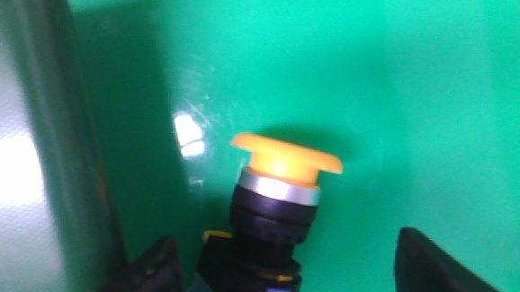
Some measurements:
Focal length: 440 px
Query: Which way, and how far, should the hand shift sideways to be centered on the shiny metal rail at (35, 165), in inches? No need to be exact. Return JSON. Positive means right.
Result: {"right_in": -2}
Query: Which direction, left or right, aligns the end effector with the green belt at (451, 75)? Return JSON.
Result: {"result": "right"}
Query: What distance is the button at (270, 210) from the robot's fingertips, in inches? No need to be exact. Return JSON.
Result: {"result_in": 1}
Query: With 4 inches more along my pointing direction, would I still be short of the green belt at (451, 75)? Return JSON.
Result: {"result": false}
